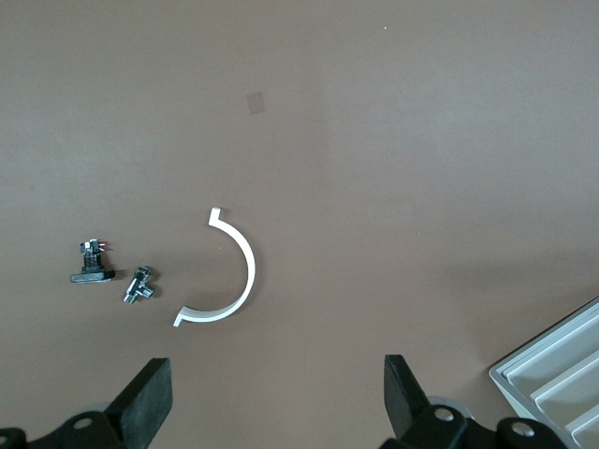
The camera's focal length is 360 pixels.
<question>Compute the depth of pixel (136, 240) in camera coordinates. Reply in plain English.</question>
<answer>Pixel (136, 240) sits about 557 mm away.</answer>
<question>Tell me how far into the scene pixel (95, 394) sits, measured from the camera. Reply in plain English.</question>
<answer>Maybe 591 mm.</answer>
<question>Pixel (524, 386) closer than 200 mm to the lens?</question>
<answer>no</answer>
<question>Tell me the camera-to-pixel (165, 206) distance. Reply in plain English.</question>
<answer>That's 550 mm.</answer>
